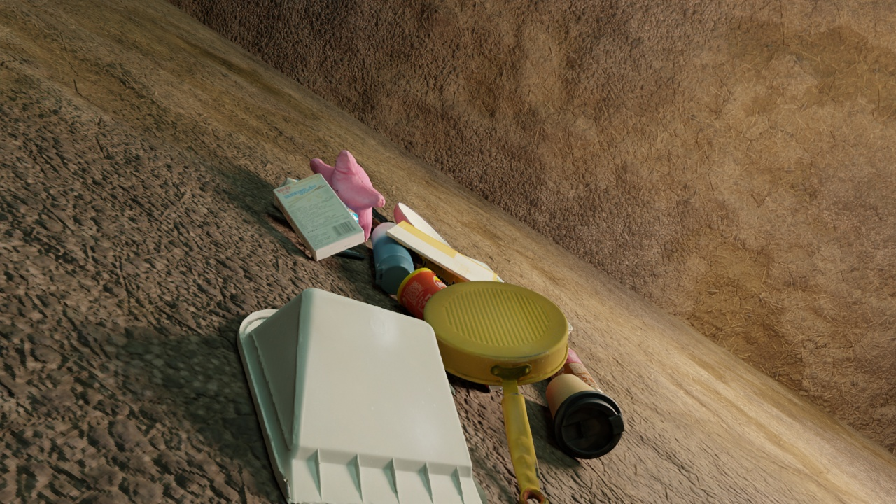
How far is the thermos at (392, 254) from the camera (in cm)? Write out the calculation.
Opposite edges: (388, 222), (395, 295)
Actual size parallel to the image plane ~ 12.5 cm
Size in pixels = sqrt((395 - 388)**2 + (295 - 222)**2) = 73 px
Focal length ~ 640 px
Distance from the camera = focal length * actual size / size in pixels = 640 * 12.5 / 73 = 109.6 cm
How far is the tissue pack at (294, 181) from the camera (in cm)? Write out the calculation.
Opposite edges: (280, 183), (359, 217)
Actual size parallel to the image plane ~ 14.8 cm
Size in pixels = sqrt((359 - 280)**2 + (217 - 183)**2) = 86 px
Distance from the camera = focal length * actual size / size in pixels = 640 * 14.8 / 86 = 110.1 cm
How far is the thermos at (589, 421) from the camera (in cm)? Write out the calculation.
Opposite edges: (573, 374), (573, 457)
Actual size parallel to the image plane ~ 11.4 cm
Size in pixels = 457 - 374 = 83 px
Distance from the camera = focal length * actual size / size in pixels = 640 * 11.4 / 83 = 87.9 cm
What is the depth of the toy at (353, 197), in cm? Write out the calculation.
Opposite edges: (312, 158), (370, 234)
Actual size parallel to the image plane ~ 17.5 cm
Size in pixels = sqrt((370 - 312)**2 + (234 - 158)**2) = 96 px
Distance from the camera = focal length * actual size / size in pixels = 640 * 17.5 / 96 = 116.7 cm
